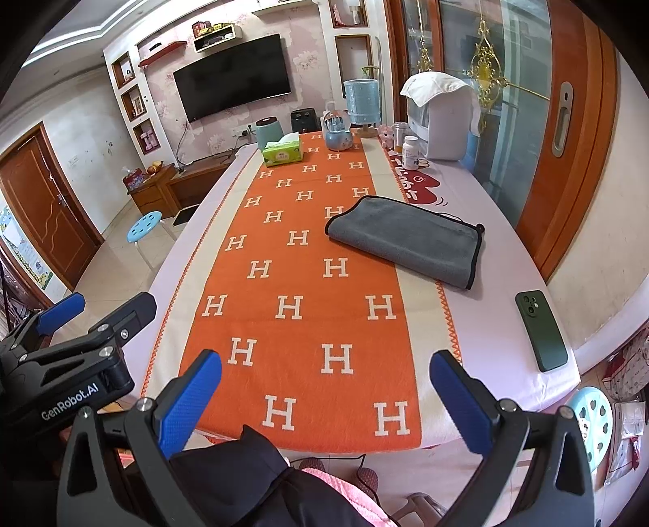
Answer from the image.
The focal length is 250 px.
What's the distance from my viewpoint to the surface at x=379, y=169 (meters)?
~0.692m
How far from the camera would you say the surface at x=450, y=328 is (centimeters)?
~34.2cm
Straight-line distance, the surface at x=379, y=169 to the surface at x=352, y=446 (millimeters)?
~706mm
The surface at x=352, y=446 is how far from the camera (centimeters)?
~25.8cm
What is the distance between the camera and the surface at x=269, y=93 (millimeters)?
~1775mm
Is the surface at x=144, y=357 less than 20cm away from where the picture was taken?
no
